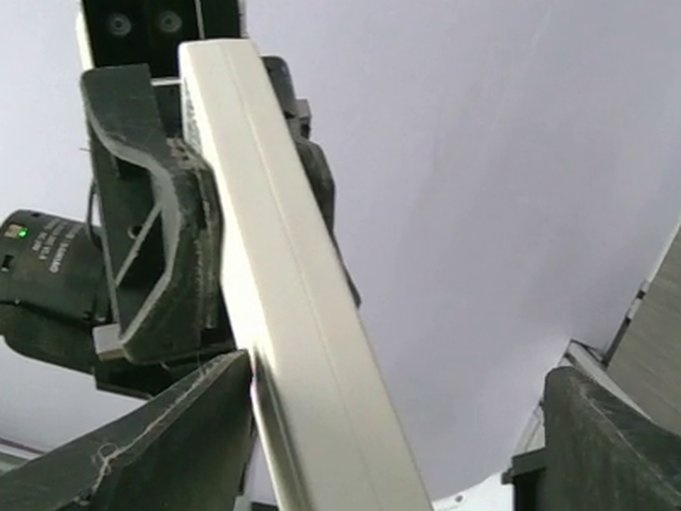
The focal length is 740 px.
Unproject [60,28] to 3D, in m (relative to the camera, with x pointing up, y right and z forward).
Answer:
(0.191, -0.234, 0.654)

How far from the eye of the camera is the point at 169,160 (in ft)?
0.591

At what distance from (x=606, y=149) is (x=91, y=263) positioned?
0.541 metres

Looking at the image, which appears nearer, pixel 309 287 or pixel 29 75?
pixel 309 287

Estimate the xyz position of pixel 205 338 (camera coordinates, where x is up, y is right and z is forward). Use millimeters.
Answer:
(-25, -40, 227)

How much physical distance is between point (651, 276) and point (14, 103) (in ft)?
1.954

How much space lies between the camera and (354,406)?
0.125 metres

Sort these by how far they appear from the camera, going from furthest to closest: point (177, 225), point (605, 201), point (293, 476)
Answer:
point (605, 201) → point (177, 225) → point (293, 476)

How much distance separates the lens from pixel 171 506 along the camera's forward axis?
0.095 metres

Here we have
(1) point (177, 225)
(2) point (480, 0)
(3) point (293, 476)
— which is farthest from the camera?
(2) point (480, 0)

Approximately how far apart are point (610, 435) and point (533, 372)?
688mm

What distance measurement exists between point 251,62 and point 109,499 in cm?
12.8

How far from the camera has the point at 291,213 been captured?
0.152 m

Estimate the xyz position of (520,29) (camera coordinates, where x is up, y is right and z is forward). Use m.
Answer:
(0.205, 0.164, 0.668)

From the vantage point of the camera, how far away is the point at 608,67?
0.681 meters

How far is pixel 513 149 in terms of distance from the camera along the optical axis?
696mm

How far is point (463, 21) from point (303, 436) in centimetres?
60.4

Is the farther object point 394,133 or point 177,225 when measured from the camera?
point 394,133

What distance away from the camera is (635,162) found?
27.80 inches

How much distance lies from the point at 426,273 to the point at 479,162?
0.118 meters

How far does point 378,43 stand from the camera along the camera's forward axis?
2.178ft

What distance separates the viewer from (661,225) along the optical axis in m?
0.723
